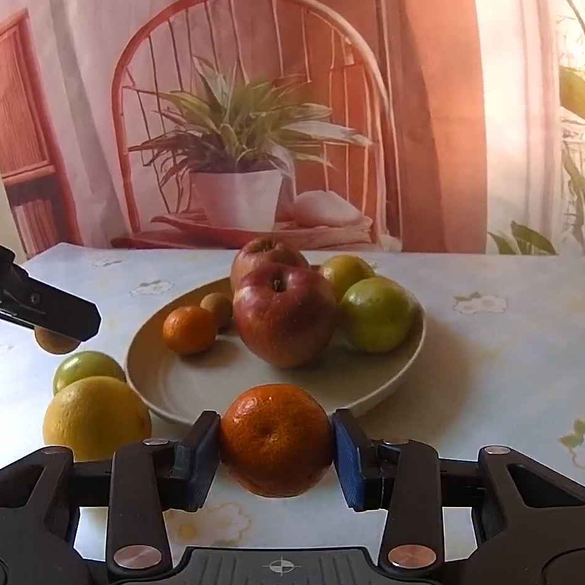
### Which side of the frame, left or right, would you cut away to lose the green fruit seen at [87, 363] while keeping the orange seen at [274, 434]?
Left

### Scanning the photo bottom row first and moving up, which gets encountered later, the red apple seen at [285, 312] or the orange seen at [274, 434]?
The red apple

### If the lens is focused on the red apple, should I tell the photographer to turn the focus farther or nearer to sharpen the orange seen at [274, 434]?
Nearer

### If the two objects were actually the same size, which would look smaller in the image, the red apple or the orange seen at [274, 434]?
The red apple

### If x runs from the photo's left edge rightward, is the green fruit seen at [87, 363]'s x minus the red apple's x positive?
No

### To tow the beige plate seen at [178, 388] further from the centre of the photo, which side of it should the rope be tied to, left or right?
Left

